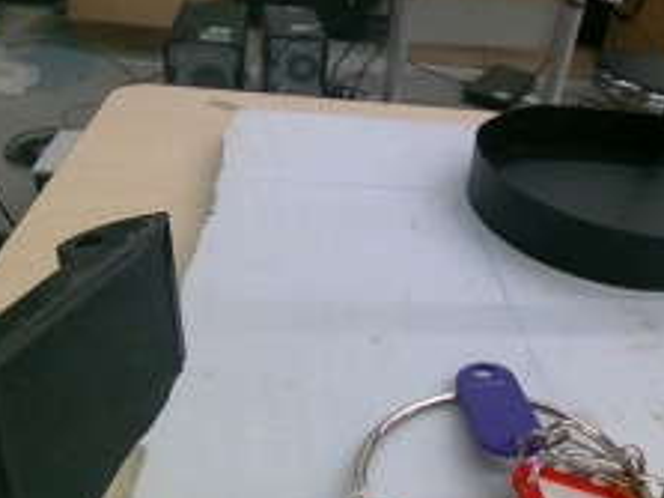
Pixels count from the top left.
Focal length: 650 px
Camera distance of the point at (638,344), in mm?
258 mm.
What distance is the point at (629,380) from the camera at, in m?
0.241 m.
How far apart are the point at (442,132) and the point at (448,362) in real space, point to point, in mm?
222 mm.
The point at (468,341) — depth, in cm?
25.4 cm.
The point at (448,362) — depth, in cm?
24.4 cm.
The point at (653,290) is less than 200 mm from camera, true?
No.
